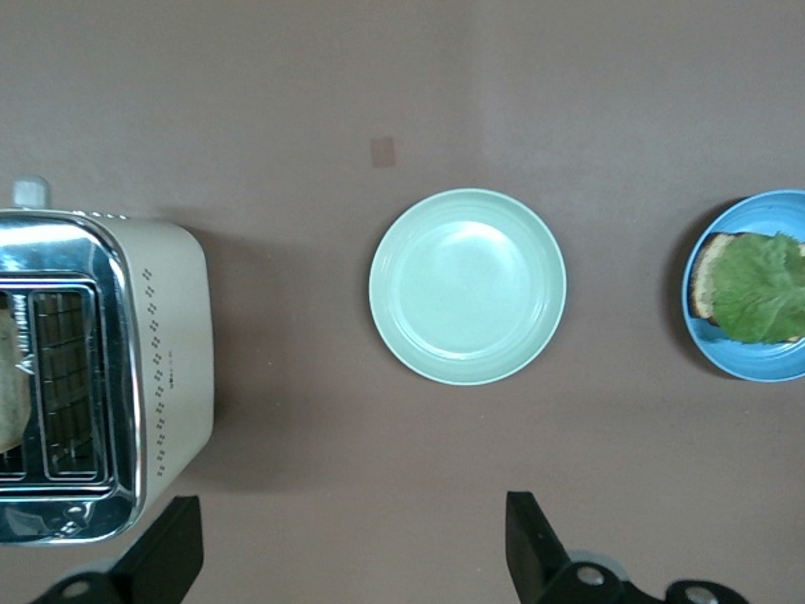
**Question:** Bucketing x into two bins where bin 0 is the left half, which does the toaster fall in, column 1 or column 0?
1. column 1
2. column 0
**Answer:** 2

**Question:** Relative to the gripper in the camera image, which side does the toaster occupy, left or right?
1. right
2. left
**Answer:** 2

